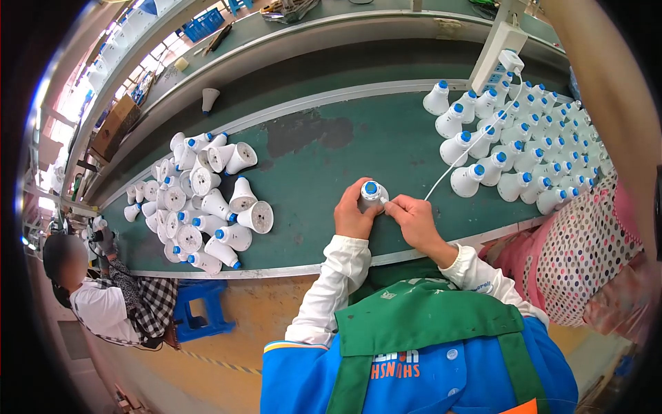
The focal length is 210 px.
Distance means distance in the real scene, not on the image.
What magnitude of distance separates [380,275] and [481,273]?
21.8cm

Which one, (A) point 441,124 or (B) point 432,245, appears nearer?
(B) point 432,245

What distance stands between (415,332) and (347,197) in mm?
236

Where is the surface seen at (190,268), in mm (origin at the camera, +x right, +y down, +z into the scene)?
(-415, 148, 426)

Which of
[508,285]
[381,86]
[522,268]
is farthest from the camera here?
[381,86]

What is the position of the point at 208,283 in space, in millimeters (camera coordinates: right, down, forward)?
(-843, 431, 1017)

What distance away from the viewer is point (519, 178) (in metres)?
0.32

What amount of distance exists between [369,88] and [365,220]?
345 millimetres

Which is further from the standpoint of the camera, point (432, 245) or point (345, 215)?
point (345, 215)

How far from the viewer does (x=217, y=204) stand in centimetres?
42.0

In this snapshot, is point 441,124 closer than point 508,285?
No

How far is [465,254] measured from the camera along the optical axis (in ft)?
0.98

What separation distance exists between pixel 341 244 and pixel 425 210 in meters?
0.14

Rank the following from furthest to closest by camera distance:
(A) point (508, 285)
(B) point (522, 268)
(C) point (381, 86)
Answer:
1. (C) point (381, 86)
2. (B) point (522, 268)
3. (A) point (508, 285)

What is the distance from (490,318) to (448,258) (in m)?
0.14

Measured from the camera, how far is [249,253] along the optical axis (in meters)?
0.44

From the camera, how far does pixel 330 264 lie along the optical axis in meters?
0.34

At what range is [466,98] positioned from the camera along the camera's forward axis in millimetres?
363

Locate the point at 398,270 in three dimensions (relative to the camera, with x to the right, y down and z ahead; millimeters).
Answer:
(108, 127, 440)

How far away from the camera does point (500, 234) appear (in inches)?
14.40

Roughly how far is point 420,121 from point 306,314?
466 millimetres

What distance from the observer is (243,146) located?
451 mm

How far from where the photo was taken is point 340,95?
47.0cm
